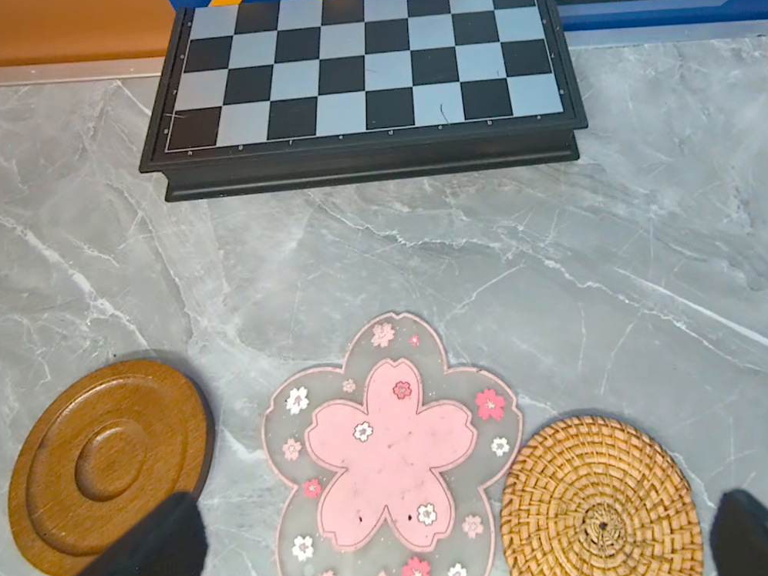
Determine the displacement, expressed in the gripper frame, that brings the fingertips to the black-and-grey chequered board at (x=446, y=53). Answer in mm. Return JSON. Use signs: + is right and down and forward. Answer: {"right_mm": -3, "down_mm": -14, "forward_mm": 355}
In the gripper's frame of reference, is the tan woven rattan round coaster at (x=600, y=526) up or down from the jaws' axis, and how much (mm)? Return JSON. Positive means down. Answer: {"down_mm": 178}
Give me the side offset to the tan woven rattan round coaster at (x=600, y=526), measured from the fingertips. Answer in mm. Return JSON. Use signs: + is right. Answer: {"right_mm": 81}
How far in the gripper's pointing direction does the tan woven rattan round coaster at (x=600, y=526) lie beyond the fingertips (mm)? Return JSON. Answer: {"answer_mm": 120}
